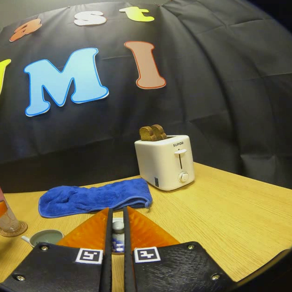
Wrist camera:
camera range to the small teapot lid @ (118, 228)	10.2 cm
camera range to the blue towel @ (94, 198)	39.6 cm
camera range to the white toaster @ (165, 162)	41.3 cm
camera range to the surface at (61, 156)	55.4 cm
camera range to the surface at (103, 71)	60.1 cm
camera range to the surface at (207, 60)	60.3 cm
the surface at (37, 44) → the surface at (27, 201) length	94.4 cm
